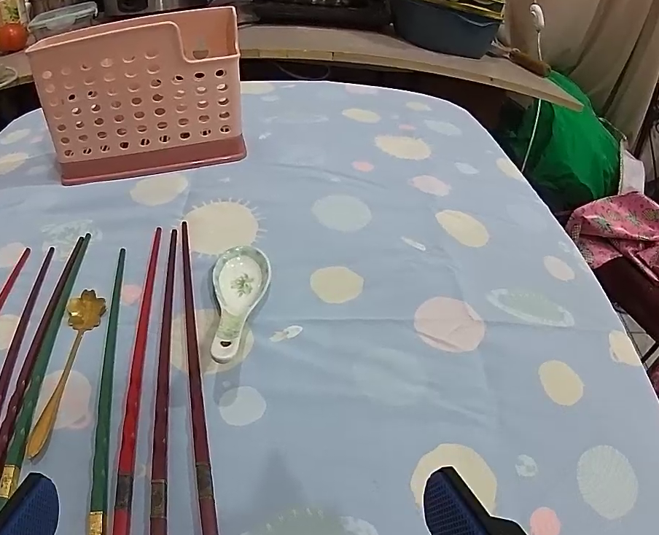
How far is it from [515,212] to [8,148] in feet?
1.964

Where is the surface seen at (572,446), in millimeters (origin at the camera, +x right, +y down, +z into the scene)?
(152, 97, 229)

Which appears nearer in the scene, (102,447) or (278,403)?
(102,447)

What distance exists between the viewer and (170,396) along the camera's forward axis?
22.8 centimetres

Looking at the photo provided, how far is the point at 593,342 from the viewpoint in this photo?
0.970 ft

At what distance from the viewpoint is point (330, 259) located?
0.324 meters

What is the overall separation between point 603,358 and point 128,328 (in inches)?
13.12

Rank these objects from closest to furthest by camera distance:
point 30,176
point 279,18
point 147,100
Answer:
1. point 147,100
2. point 30,176
3. point 279,18

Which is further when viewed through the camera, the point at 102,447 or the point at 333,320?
the point at 333,320

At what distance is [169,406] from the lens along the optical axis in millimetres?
223

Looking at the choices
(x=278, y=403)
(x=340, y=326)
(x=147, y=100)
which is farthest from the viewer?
(x=147, y=100)

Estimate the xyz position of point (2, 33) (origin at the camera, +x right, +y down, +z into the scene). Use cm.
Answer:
(-68.6, -58.7, 72.9)

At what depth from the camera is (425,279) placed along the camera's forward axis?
0.318m

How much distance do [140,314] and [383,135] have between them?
34.8 cm

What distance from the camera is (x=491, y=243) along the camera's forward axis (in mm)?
365

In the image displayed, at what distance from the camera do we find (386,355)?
26.5 cm

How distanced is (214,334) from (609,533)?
0.268m

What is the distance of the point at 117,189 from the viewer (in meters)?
0.380

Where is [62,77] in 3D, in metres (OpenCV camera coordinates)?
(-0.220, -0.180, 0.323)

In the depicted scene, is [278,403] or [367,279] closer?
[278,403]

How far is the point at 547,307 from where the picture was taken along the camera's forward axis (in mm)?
316

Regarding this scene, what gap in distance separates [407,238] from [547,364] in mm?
142

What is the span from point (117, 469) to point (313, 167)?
0.318 meters
